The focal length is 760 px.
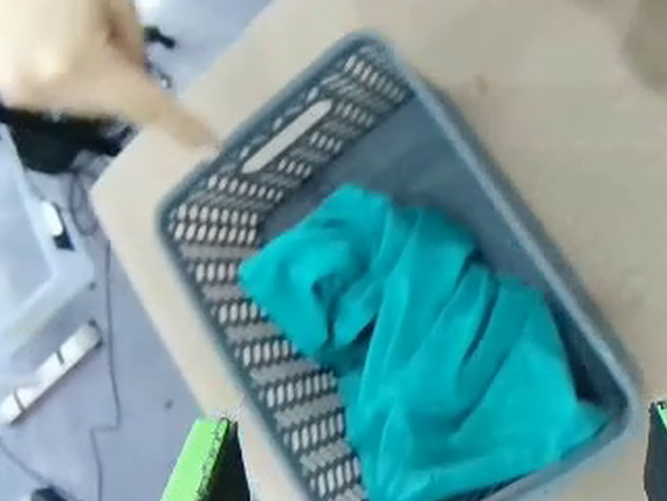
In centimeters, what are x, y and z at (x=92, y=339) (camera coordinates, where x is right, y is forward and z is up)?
(-61.2, 186.6, -23.1)

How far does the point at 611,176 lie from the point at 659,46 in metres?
0.101

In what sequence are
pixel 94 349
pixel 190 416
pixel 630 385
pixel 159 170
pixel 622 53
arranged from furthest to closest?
pixel 94 349 > pixel 190 416 > pixel 159 170 > pixel 622 53 > pixel 630 385

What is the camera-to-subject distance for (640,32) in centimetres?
50.4

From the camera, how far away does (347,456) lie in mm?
545

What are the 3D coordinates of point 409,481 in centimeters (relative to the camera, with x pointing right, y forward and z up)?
(4.8, 48.6, -15.2)

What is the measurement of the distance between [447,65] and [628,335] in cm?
24.6

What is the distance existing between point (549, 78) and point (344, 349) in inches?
9.83

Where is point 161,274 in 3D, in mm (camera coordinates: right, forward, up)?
(-160, 698, -24)

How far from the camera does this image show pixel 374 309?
51.1cm

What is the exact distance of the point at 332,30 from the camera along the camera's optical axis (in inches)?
24.38

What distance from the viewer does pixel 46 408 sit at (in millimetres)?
1961

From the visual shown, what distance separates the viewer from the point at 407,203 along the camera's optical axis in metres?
0.584

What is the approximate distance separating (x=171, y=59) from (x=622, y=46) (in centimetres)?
143.6

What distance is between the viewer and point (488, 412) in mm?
484

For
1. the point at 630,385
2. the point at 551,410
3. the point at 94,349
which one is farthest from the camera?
the point at 94,349

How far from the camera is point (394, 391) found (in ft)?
1.589

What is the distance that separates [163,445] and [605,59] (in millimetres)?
1511

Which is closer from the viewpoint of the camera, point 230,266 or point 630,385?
point 630,385

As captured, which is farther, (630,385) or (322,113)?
(322,113)

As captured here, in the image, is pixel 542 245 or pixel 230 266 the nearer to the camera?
pixel 542 245

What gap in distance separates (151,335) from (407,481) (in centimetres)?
137.8

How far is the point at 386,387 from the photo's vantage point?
491 mm
